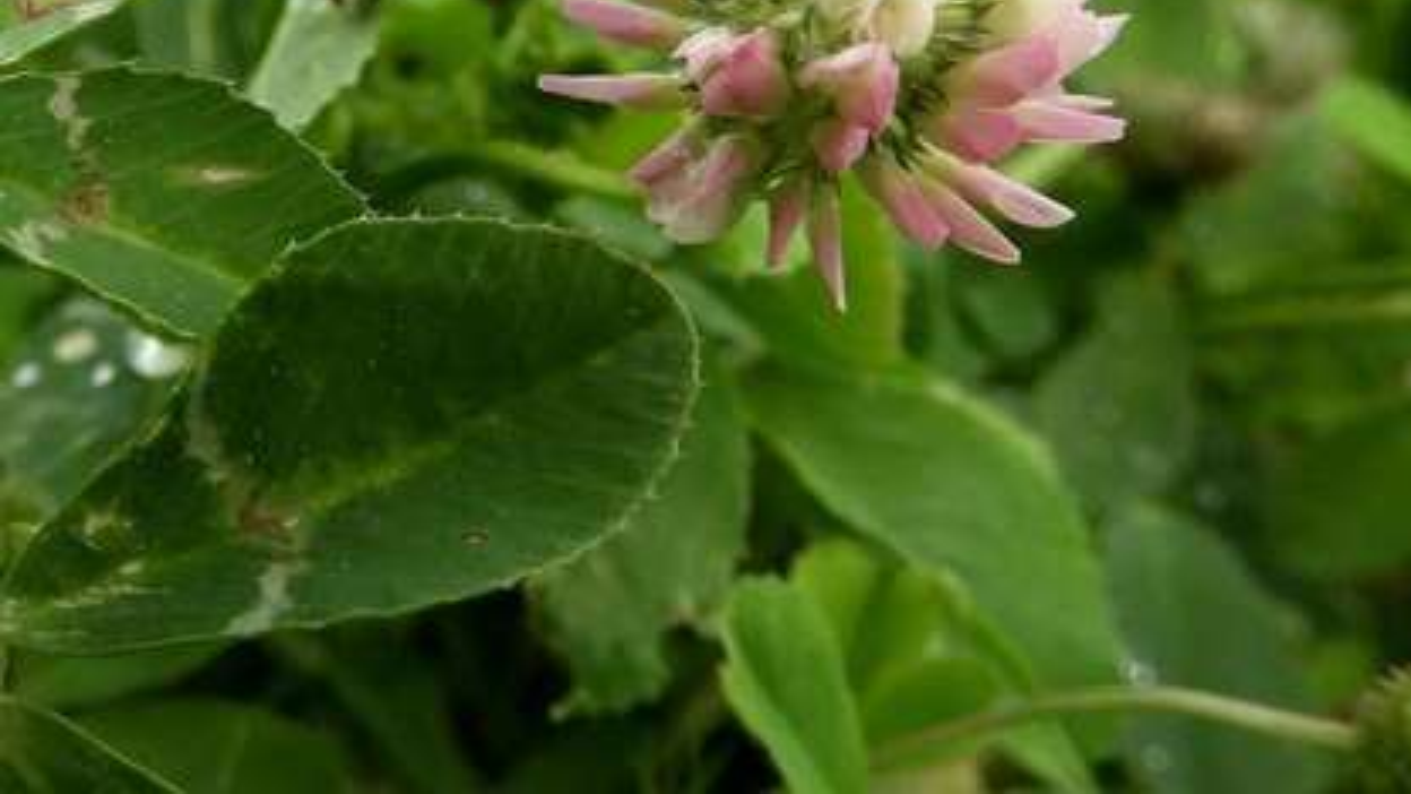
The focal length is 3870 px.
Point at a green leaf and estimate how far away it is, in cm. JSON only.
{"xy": [954, 510], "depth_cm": 15.9}
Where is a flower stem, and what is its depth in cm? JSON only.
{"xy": [1120, 704], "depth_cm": 15.1}
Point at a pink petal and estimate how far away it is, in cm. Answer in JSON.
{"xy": [619, 89], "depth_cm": 12.6}
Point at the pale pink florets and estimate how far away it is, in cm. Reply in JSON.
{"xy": [859, 8], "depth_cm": 12.3}
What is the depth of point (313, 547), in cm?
12.3
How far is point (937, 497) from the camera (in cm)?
15.9
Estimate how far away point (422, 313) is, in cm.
12.2
